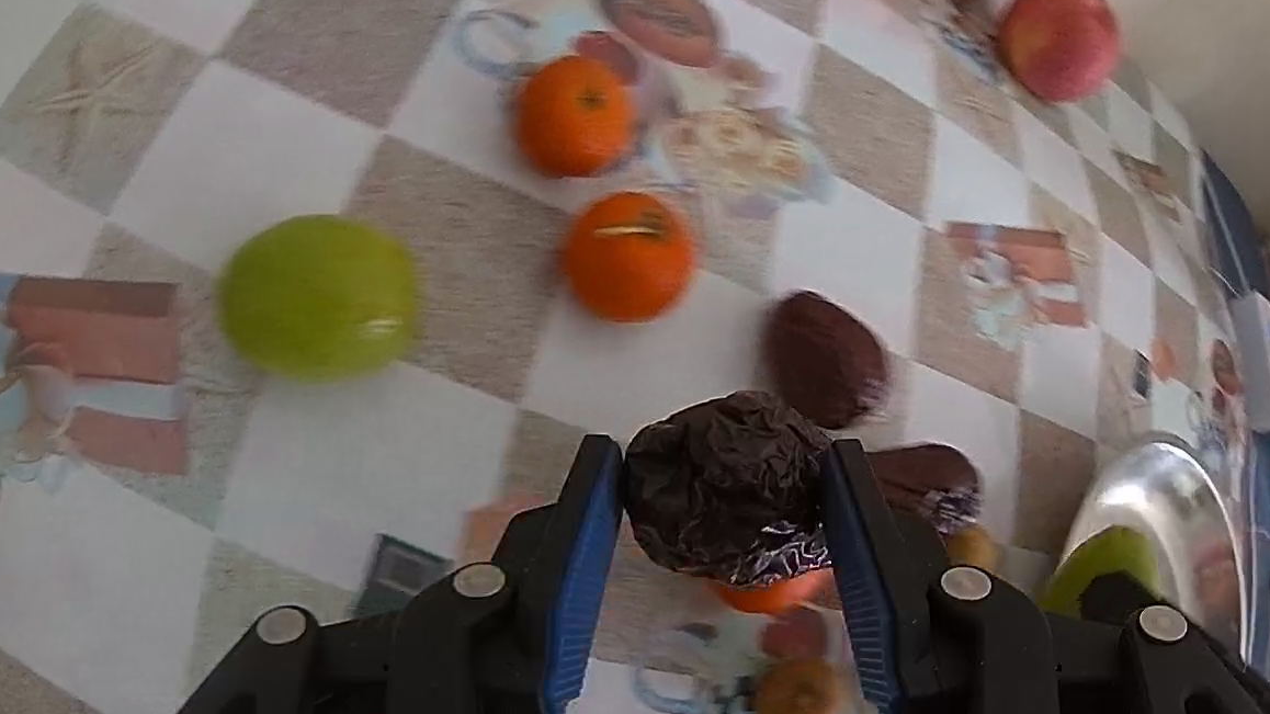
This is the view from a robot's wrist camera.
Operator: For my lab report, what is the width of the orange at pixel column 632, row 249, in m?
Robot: Approximately 0.035 meters.
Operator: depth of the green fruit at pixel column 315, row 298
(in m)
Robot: It's roughly 0.126 meters from the lens.
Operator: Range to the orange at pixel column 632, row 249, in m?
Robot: It's roughly 0.174 meters from the lens.
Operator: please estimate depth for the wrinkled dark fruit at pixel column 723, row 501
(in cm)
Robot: About 11.0 centimeters.
